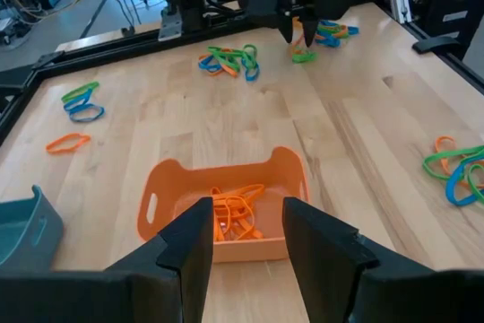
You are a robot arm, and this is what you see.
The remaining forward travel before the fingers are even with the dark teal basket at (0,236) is 207 mm.
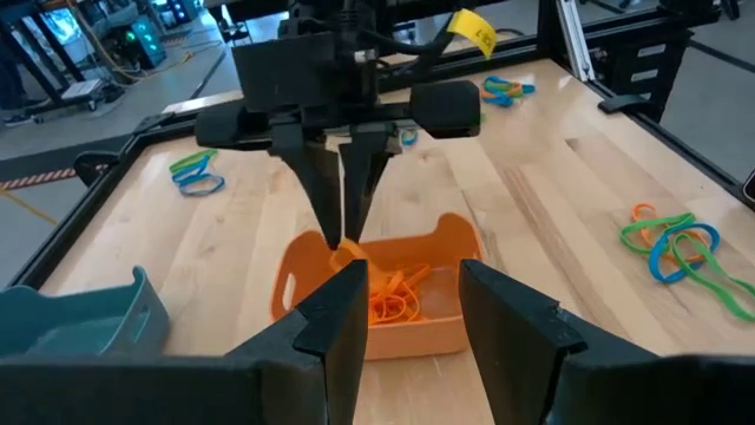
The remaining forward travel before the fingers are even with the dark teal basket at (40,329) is 201 mm.
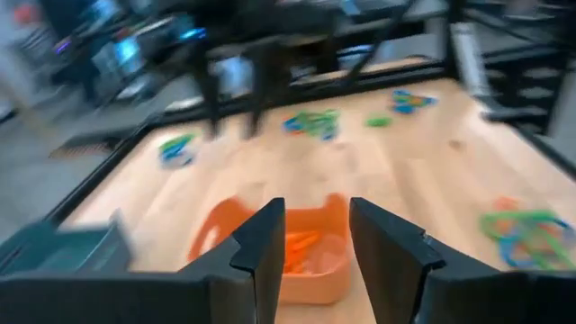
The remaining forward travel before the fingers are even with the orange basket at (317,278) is 87 mm.
